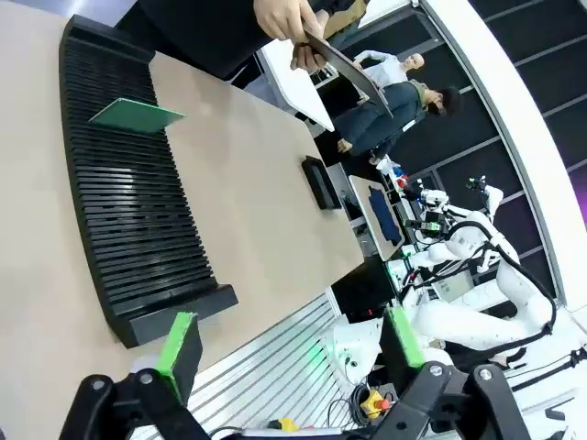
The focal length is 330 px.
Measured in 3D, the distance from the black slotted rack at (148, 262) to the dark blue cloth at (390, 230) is two hundred twenty-six centimetres.
